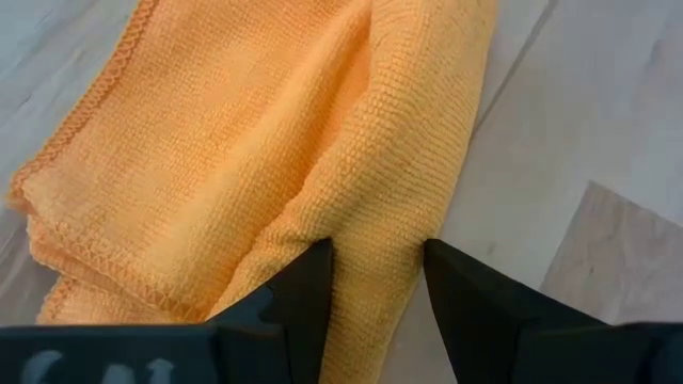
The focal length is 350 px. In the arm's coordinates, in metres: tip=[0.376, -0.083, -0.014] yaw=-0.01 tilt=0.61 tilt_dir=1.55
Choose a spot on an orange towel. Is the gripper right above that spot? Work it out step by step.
Orange towel: pixel (261, 134)
Where the gripper would land: (376, 255)
Error right in the picture: about -0.035 m
Error up in the picture: about 0.036 m
Picture right, in the arm's axes = (cos(yaw), sin(yaw)) = (cos(-0.01), sin(-0.01)) = (1.000, -0.010)
Picture up, in the arm's axes = (-sin(yaw), cos(yaw)) = (0.010, 1.000)
Move = error right * picture right + error up * picture up = -0.035 * (1.000, -0.010) + 0.036 * (0.010, 1.000) = (-0.035, 0.036) m
Goal = tip + move = (0.376, -0.083) + (-0.035, 0.036) = (0.341, -0.047) m
Distance to move = sqrt((-0.035)^2 + 0.036^2) = 0.050 m
Lined up (within 0.02 m)? 0.050 >= 0.02, so no
